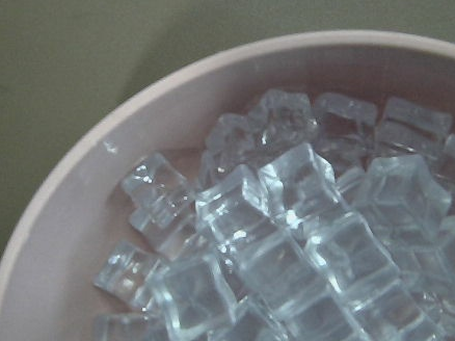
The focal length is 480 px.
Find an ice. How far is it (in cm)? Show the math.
Pixel: (193, 295)
Opposite edges: (162, 311), (225, 280)
Size in the image = √((225 - 162)² + (311 - 280)²) = 70 px
Real size ≈ 2.4 cm
Depth = focal length · real size / size in the image = 480 · 2.4 / 70 = 16.5 cm
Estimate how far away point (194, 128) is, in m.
0.172
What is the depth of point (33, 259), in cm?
14.1
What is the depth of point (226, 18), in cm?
21.6
